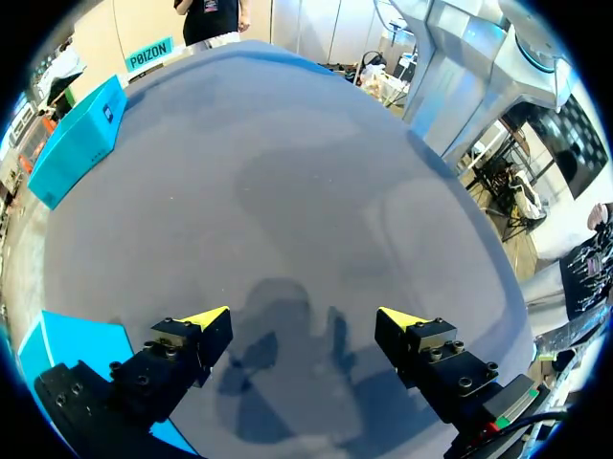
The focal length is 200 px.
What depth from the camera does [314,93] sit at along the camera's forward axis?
390mm

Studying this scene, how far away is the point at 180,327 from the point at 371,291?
209mm

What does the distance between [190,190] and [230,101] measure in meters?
0.251

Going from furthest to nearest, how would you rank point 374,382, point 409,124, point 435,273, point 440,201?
1. point 409,124
2. point 440,201
3. point 435,273
4. point 374,382

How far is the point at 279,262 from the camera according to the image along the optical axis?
0.231 metres

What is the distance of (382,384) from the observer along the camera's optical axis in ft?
0.589

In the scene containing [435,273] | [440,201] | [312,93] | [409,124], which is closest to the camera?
[435,273]

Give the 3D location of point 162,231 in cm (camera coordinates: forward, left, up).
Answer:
(22.9, 19.6, 0.3)

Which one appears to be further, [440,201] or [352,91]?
[352,91]

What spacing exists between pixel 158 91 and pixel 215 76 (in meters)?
0.210

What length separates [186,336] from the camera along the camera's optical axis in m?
0.060

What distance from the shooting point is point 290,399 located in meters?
0.168

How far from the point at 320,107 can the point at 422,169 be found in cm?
24.2

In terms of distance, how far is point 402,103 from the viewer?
1.779 meters

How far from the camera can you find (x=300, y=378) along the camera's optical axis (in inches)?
7.08

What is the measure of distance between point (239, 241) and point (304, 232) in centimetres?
7.9

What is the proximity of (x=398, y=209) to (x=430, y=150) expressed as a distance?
21.1 cm

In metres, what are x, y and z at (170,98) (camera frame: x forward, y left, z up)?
(0.370, 0.372, 0.374)

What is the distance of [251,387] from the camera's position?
16.9cm

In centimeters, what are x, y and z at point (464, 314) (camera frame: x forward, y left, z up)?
(22.0, -24.3, -12.2)

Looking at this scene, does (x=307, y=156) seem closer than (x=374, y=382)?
No

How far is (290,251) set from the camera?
0.778 feet

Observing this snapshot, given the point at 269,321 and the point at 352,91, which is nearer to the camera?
the point at 269,321
